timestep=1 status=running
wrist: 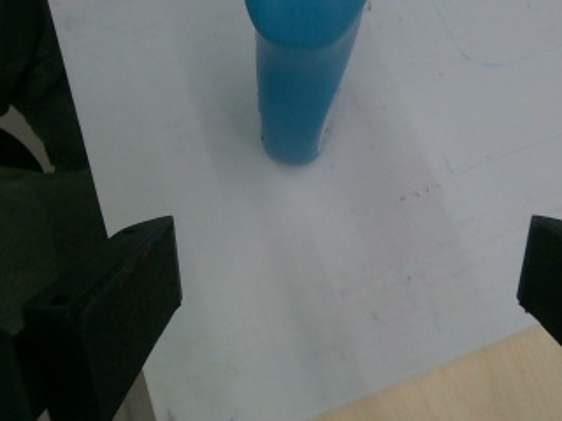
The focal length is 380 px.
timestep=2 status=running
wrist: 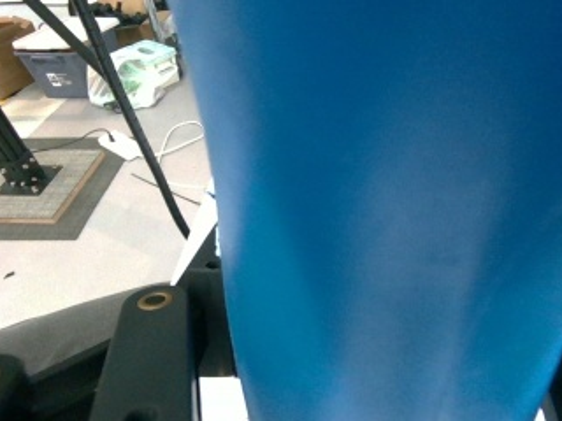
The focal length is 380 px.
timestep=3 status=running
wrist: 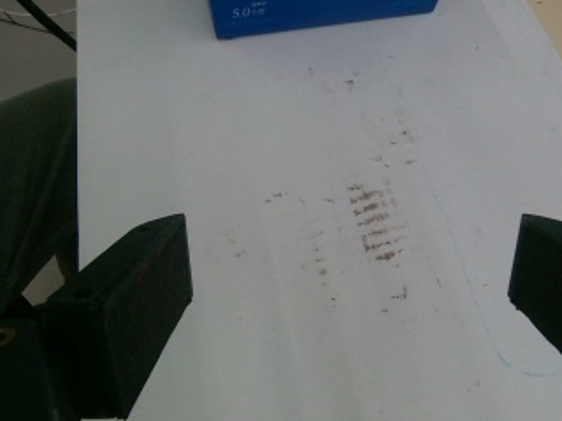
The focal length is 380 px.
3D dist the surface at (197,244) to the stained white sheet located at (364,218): 14 centimetres
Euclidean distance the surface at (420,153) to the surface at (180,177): 22 centimetres
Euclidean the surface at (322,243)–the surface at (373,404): 13 centimetres
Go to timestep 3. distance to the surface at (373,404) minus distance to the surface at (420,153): -8 centimetres
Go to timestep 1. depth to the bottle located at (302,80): 17 centimetres
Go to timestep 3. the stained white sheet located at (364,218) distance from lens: 32 centimetres
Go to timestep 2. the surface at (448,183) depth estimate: 4 centimetres
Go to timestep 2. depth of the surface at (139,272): 123 centimetres
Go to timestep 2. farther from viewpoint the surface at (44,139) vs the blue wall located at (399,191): The surface at (44,139)
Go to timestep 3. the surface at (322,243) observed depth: 31 centimetres
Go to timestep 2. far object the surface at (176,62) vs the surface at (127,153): The surface at (176,62)
